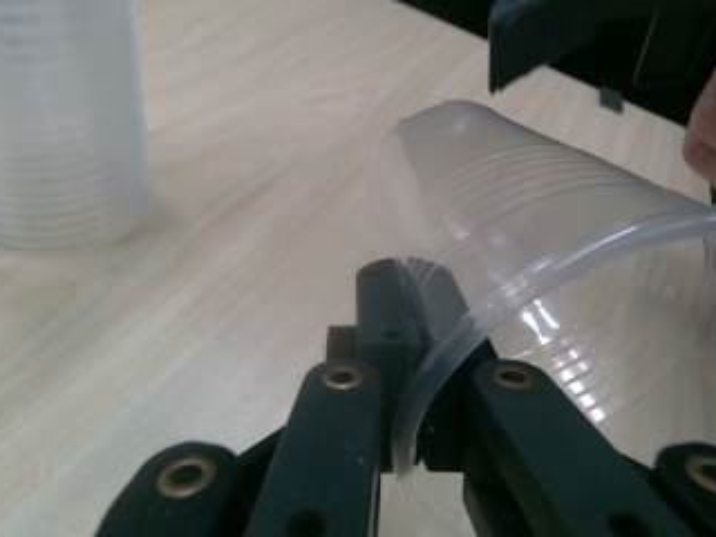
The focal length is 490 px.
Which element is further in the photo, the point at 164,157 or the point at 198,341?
the point at 164,157

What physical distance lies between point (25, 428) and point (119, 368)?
0.029 metres

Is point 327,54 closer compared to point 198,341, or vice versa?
point 198,341

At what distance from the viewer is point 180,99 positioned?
27.0 cm

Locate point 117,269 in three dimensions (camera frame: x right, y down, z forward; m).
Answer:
(-0.090, 0.000, 0.181)

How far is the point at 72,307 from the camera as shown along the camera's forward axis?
166 mm

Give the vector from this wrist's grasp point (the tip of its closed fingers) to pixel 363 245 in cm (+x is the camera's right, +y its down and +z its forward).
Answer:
(-0.6, -1.8, 11.0)

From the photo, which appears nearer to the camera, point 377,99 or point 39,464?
point 39,464

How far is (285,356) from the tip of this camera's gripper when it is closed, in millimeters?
73

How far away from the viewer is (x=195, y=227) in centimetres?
20.6

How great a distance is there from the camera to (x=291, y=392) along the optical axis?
164mm

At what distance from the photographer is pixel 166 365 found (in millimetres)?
160

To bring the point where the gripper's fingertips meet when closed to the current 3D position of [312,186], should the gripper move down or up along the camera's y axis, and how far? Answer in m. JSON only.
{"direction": "up", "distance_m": 0.049}

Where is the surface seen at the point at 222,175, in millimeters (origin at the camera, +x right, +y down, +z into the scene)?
(-65, -45, 233)

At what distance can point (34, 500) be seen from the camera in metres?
0.125

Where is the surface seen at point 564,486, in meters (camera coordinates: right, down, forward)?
(0.022, 0.023, 0.051)

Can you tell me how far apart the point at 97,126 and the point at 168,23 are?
219 millimetres

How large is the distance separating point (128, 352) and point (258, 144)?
0.454 ft

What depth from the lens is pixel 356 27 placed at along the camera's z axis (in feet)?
1.347

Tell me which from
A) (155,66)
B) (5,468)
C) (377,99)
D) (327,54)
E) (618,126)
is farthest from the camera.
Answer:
(618,126)

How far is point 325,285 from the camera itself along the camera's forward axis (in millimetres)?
201

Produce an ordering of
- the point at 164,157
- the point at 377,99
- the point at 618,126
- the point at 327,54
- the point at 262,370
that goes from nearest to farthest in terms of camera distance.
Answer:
1. the point at 262,370
2. the point at 164,157
3. the point at 377,99
4. the point at 327,54
5. the point at 618,126

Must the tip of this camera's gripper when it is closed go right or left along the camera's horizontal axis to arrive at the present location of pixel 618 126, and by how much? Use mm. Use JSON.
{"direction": "right", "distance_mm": 203}

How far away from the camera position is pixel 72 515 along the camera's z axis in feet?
0.409

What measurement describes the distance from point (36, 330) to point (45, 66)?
82 millimetres

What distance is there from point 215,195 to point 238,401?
10.4cm

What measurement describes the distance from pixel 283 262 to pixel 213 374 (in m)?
0.059
